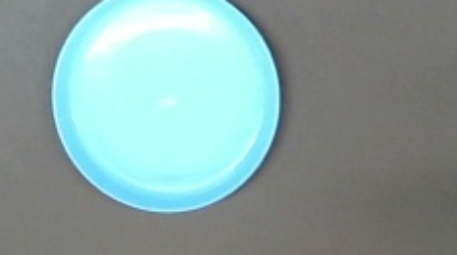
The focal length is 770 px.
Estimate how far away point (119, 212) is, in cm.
65.2
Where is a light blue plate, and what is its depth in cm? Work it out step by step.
Pixel: (167, 82)
Endpoints: (54, 97), (279, 97)
Span in the image = 279 - 54 = 225 px
Actual span: about 18.4 cm
Distance = focal length * actual span / span in the image = 770 * 18.4 / 225 = 63.0 cm
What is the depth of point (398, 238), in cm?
63.3
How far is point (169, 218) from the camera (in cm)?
64.9
